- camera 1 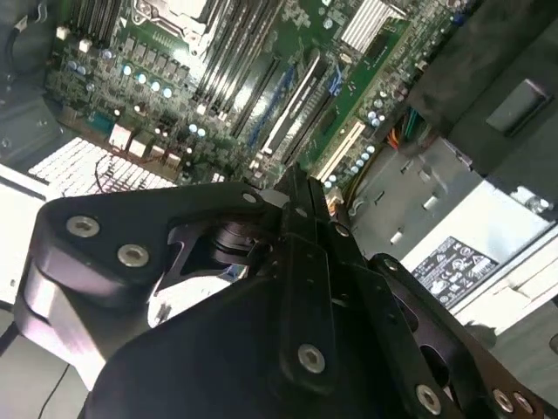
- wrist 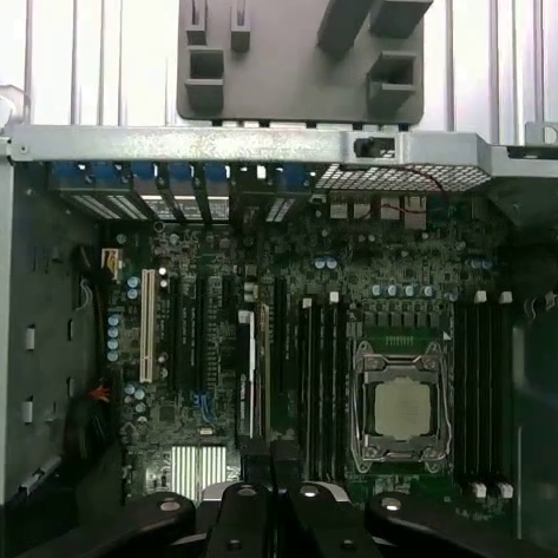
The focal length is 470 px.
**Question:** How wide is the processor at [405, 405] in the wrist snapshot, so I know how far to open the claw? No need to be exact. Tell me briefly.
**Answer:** 2 inches

